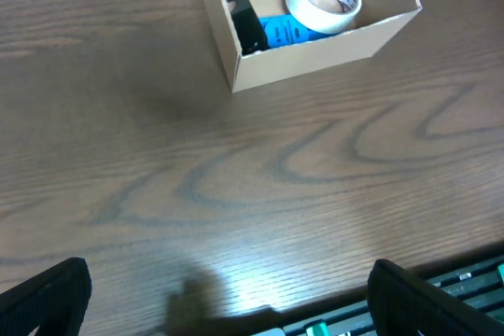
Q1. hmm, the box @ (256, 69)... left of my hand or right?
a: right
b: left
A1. a

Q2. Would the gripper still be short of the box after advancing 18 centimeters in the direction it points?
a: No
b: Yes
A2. b

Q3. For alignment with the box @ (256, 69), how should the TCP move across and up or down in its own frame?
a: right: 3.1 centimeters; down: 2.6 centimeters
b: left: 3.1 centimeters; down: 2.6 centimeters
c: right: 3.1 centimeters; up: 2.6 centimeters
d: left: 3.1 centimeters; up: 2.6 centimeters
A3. c

